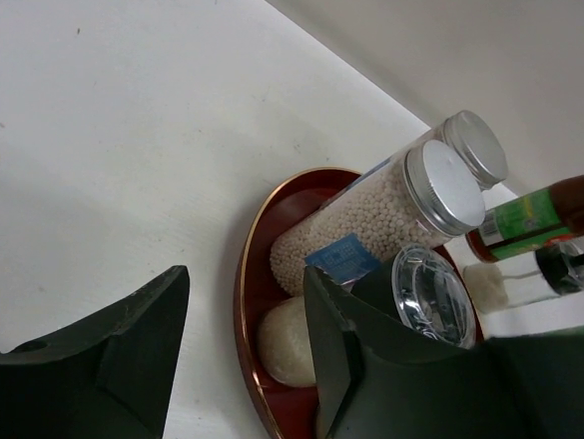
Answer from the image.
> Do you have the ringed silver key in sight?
No
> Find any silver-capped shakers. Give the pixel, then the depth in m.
x=439, y=186, 0.207 m
